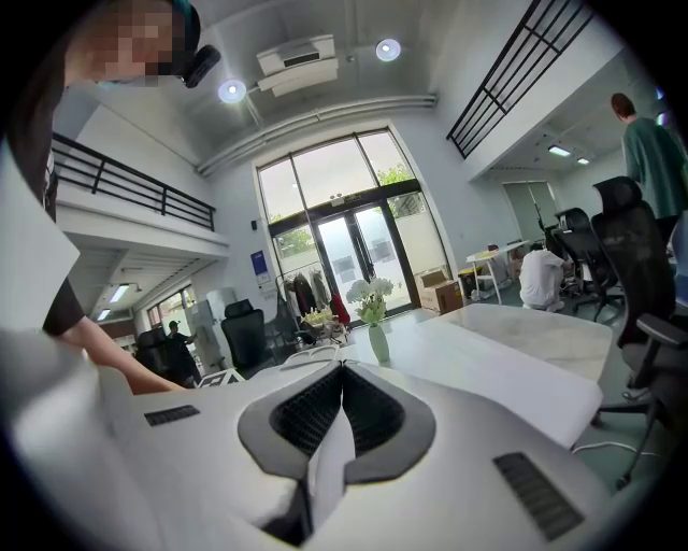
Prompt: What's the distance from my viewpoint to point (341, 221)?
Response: 3.41 m.

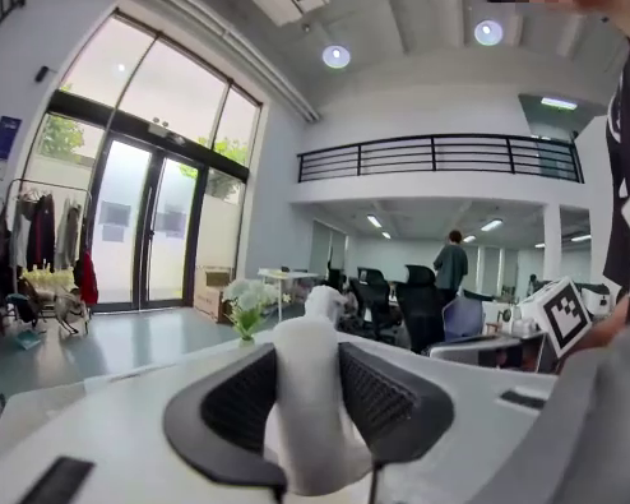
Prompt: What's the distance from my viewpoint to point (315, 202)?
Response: 4.58 m.

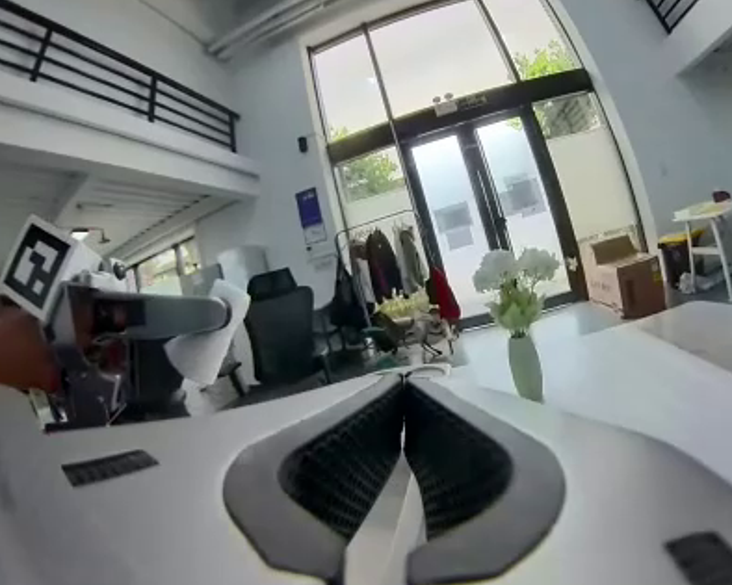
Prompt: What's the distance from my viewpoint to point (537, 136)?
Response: 2.60 m.

